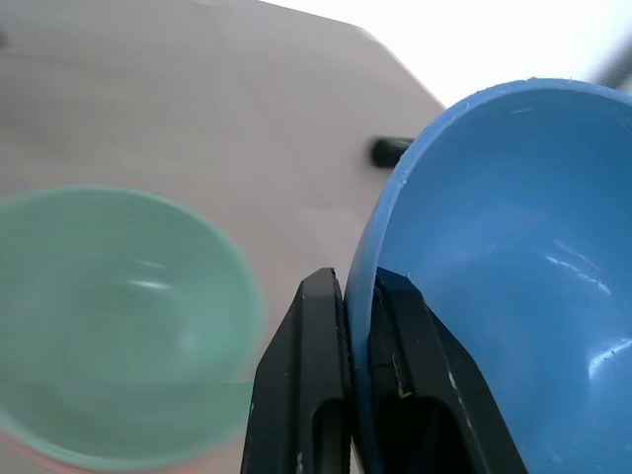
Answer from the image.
Which is closer to where the photo was taken from, the spot at (360, 263) or the spot at (546, 264)?
spot at (360, 263)
Which is closer to where the photo was taken from, the spot at (155, 287) or the spot at (386, 355)?
spot at (386, 355)
Which is closer to where the photo was taken from, the spot at (508, 296) or the spot at (444, 122)?
spot at (444, 122)
What is the distance between the spot at (508, 296) and the spot at (444, 122), measured point to point (centimetres)? Number only.
7.9
What depth would a depth sensor at the camera report for the spot at (575, 221) (centimetres)? Number only.
13.3
